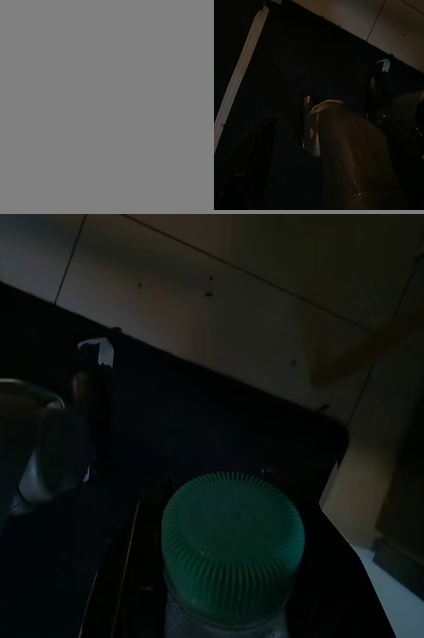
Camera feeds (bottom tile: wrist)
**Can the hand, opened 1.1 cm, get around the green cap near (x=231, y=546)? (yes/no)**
No

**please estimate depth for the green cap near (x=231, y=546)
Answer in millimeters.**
63 mm, roughly.

